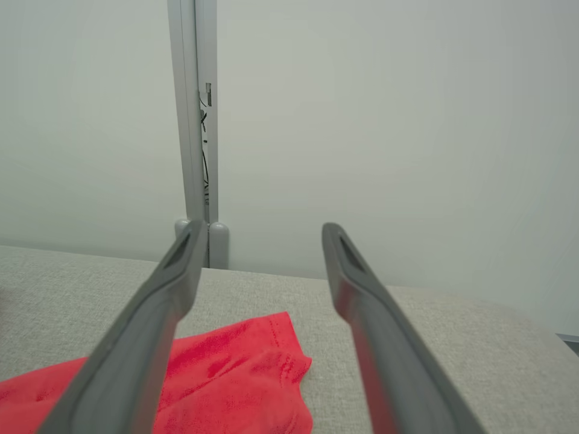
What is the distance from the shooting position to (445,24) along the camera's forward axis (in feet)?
1.30

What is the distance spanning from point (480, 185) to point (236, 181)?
42.4 cm

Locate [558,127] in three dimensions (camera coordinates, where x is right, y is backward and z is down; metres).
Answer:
(0.417, -0.467, -0.139)

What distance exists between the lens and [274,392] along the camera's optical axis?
7.78 inches

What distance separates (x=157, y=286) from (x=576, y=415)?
1.108 ft

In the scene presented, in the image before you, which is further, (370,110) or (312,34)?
(370,110)

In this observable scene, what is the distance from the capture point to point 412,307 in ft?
1.04

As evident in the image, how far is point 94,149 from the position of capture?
1.609ft

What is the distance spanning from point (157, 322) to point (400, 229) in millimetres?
565

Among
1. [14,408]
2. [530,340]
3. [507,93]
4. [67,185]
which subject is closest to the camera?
[14,408]

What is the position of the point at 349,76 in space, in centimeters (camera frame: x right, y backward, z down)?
(8.7, -43.2, -20.4)

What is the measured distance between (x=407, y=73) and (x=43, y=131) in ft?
1.97

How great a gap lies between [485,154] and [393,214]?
0.17 metres

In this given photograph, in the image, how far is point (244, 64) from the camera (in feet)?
1.38

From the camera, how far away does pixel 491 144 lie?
48.5 centimetres

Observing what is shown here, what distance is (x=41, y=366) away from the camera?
196 millimetres

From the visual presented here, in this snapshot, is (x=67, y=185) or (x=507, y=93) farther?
(x=67, y=185)

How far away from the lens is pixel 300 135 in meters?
0.48

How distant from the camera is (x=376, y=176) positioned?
1.697 ft

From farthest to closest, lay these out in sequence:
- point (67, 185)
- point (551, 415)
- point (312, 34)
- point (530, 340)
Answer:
point (67, 185), point (312, 34), point (530, 340), point (551, 415)

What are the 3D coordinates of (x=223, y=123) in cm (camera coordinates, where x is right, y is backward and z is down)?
(-10.7, -46.9, -15.2)

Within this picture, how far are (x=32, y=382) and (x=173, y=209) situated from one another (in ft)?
1.33
